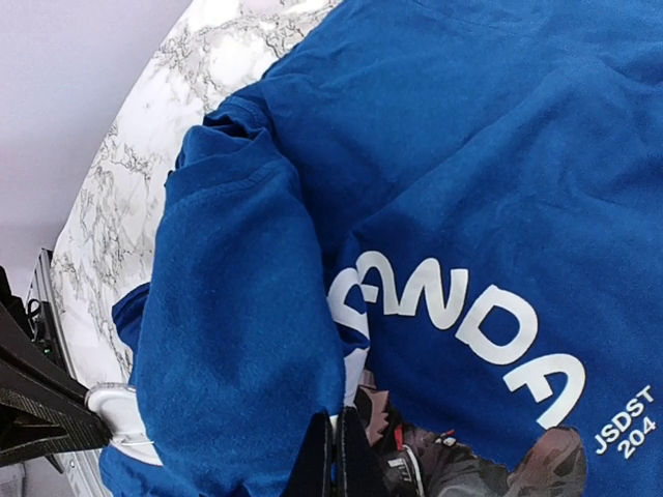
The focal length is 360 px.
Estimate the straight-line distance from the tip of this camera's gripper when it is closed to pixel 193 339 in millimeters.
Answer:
46

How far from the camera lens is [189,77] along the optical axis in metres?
0.30

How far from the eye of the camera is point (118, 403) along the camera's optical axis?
0.311ft

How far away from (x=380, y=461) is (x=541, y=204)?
0.12 m

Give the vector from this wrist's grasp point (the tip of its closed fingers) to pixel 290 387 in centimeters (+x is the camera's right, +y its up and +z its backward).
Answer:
(-1.0, 1.2, -0.1)

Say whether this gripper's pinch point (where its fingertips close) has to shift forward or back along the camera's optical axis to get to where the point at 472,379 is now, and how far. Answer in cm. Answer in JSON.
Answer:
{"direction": "forward", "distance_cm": 3.0}

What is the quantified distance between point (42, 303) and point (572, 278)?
0.55 metres

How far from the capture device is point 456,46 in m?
0.15

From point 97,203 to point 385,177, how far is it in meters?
0.34

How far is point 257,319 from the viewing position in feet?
0.34

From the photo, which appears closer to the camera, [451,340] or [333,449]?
[333,449]

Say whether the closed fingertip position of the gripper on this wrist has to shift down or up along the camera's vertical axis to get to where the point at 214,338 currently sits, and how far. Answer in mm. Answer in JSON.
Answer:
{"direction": "up", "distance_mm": 25}

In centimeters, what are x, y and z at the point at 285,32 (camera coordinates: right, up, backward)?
(-2.9, 16.3, -23.9)

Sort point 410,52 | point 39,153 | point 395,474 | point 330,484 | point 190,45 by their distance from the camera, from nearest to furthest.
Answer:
point 330,484 → point 395,474 → point 410,52 → point 190,45 → point 39,153

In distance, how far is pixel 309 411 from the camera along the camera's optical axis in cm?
9.4

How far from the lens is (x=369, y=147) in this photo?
0.560ft

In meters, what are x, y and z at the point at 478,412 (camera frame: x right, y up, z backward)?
(0.059, -0.064, -0.118)

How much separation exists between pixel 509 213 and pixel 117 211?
33.3 centimetres

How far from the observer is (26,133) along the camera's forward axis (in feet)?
1.15

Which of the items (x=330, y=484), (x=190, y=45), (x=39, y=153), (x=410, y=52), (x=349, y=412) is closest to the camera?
(x=330, y=484)

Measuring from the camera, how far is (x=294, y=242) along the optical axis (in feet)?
0.38

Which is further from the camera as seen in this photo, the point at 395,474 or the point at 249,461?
the point at 395,474

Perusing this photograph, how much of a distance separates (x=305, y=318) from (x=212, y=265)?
1.29 inches

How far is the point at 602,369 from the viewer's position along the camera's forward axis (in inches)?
3.85

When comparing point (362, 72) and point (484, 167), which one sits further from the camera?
point (362, 72)

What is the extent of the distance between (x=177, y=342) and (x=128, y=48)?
484 mm

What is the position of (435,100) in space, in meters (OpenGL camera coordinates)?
(0.054, 0.069, -0.156)
